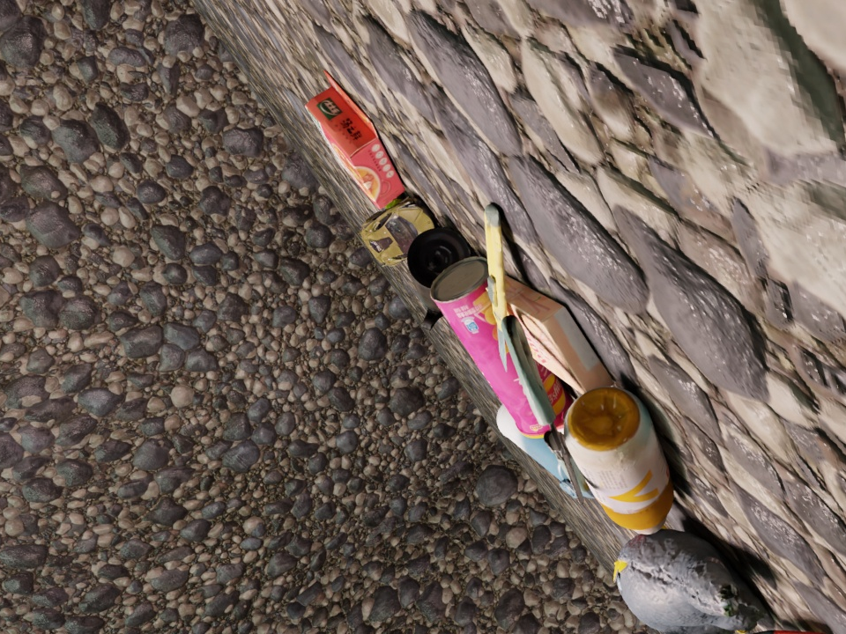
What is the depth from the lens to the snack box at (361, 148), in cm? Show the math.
Edge pixels: (324, 72), (404, 192)
Actual span across the view: about 17.0 cm
Span in the image = sqrt((404 - 324)^2 + (192 - 72)^2) = 144 px
Focal length: about 810 px
Distance from the camera = focal length * actual span / span in the image = 810 * 17.0 / 144 = 95.6 cm
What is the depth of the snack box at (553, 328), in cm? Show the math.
Edge pixels: (507, 276), (583, 393)
Actual span across the view: about 12.4 cm
Span in the image = sqrt((583 - 507)^2 + (393 - 276)^2) = 140 px
Distance from the camera = focal length * actual span / span in the image = 810 * 12.4 / 140 = 71.7 cm
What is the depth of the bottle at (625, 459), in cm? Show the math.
Edge pixels: (587, 392), (657, 531)
Actual span across the view: about 13.0 cm
Span in the image = sqrt((657 - 587)^2 + (531 - 392)^2) = 156 px
Distance from the camera = focal length * actual span / span in the image = 810 * 13.0 / 156 = 67.5 cm
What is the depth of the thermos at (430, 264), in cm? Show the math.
Edge pixels: (465, 240), (425, 319)
Actual span across the view: about 10.6 cm
Span in the image = sqrt((465 - 425)^2 + (319 - 240)^2) = 89 px
Distance from the camera = focal length * actual span / span in the image = 810 * 10.6 / 89 = 96.5 cm
